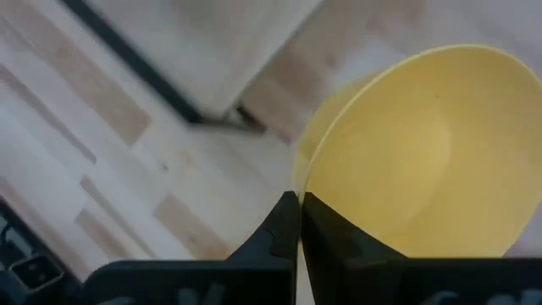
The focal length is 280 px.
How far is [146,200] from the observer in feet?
1.120

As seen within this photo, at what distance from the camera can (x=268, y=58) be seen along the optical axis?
0.167m

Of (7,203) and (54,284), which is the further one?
(7,203)

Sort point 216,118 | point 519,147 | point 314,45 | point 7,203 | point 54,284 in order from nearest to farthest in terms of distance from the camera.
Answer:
1. point 519,147
2. point 216,118
3. point 314,45
4. point 54,284
5. point 7,203

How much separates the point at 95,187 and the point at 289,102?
27.3cm

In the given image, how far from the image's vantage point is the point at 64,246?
0.365m

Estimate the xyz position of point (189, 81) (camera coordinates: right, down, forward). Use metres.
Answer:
(-0.053, -0.046, 0.176)

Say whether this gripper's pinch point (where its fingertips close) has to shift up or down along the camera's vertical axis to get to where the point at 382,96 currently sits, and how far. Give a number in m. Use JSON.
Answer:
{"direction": "up", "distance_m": 0.045}

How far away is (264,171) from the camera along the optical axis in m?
0.314

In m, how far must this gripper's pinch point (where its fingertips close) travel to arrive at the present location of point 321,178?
0.028

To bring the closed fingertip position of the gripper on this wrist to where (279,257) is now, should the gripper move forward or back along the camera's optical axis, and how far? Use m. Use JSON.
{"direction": "back", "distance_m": 0.050}

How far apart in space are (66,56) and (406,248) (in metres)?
0.438

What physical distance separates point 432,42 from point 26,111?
51.0cm

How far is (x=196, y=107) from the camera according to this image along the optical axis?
14.7 cm

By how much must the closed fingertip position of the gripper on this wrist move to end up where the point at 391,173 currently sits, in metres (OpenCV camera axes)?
(0.053, -0.008, 0.036)

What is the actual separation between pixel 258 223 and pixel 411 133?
21.8 centimetres

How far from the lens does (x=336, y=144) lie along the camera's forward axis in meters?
0.130

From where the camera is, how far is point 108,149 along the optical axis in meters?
0.349

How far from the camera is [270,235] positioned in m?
0.069

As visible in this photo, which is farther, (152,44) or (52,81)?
(52,81)

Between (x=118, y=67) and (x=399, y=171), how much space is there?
13.66 inches

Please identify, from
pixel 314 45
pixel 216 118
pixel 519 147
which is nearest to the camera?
pixel 519 147

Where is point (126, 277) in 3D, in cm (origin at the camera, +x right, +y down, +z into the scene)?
(-1.9, 1.6, 3.5)

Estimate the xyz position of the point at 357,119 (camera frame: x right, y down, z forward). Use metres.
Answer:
(0.040, -0.016, 0.128)

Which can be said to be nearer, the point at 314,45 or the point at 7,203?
the point at 314,45

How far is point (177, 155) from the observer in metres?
0.332

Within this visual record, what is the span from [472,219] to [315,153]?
4.17 inches
